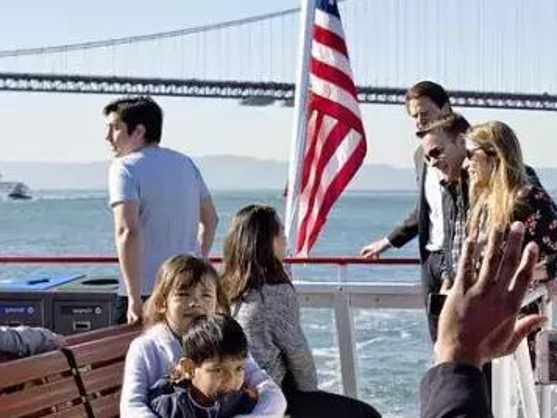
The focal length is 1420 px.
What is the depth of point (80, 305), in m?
5.36
